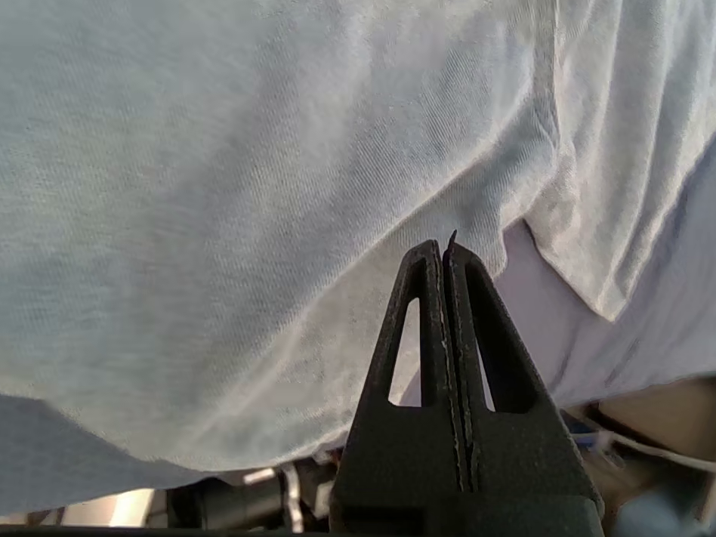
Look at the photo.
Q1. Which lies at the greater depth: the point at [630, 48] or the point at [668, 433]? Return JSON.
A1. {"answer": "point at [668, 433]"}

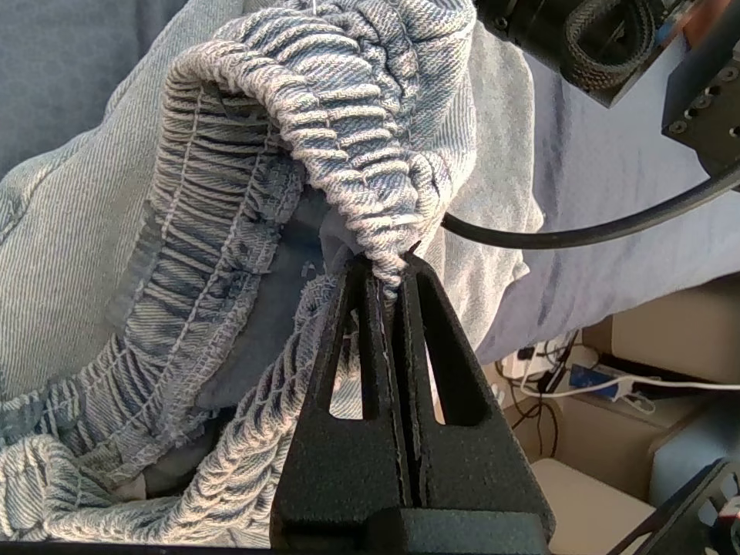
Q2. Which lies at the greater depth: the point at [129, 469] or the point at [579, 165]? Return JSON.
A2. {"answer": "point at [579, 165]"}

